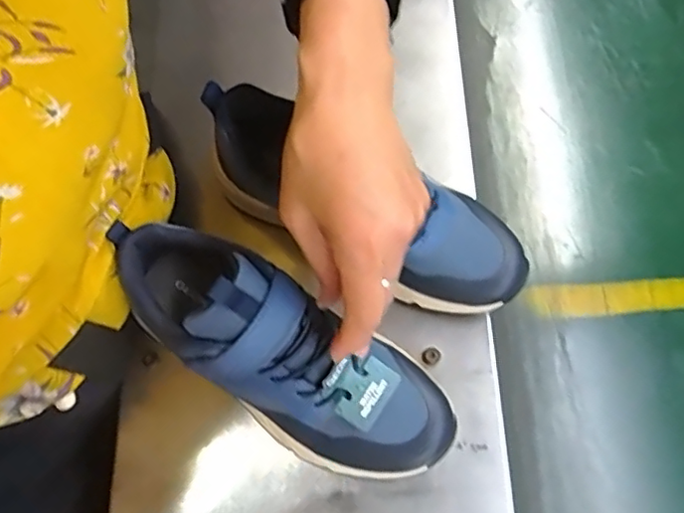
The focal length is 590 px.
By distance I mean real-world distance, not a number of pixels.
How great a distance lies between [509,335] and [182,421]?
0.808 ft

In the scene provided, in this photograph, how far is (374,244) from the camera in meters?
0.284

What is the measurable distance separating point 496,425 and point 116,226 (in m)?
0.276

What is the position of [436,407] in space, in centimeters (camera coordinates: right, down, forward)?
(6.0, 9.4, 36.9)

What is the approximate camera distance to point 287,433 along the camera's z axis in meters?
0.385

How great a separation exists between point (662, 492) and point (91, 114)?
42.7 centimetres

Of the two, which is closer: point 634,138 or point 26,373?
point 26,373

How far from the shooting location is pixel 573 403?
0.426 meters

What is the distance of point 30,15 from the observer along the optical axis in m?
0.226

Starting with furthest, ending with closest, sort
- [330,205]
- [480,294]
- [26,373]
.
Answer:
[480,294] > [26,373] > [330,205]

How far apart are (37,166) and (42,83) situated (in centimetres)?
3.3

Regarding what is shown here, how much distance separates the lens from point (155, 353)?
42.8cm

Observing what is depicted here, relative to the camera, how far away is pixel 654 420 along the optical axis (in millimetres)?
419

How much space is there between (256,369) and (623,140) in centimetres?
35.8

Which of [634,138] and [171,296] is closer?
[171,296]

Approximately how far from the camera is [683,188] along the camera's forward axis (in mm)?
475

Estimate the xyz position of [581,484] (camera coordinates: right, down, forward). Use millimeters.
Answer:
(167, 159, 409)

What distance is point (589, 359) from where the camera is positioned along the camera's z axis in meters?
0.435

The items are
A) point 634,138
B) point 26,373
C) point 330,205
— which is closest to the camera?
point 330,205

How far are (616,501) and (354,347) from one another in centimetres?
23.8

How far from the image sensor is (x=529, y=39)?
0.523 meters

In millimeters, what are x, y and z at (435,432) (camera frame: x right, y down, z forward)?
(58, 109, 365)
